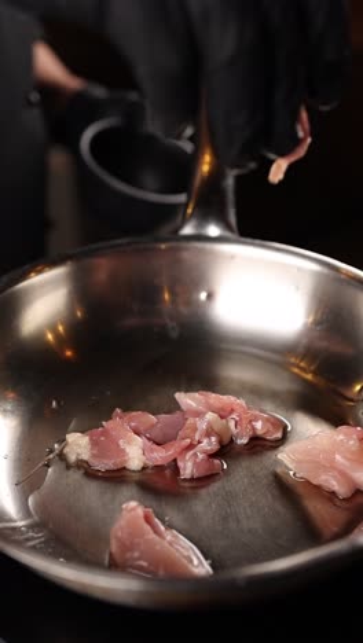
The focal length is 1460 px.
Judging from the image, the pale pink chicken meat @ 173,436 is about 14 centimeters long.
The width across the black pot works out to 13 centimeters.
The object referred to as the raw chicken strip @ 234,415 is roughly 8 centimeters long.
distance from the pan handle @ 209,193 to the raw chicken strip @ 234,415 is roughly 22 centimeters
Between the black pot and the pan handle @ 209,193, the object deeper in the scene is the black pot.
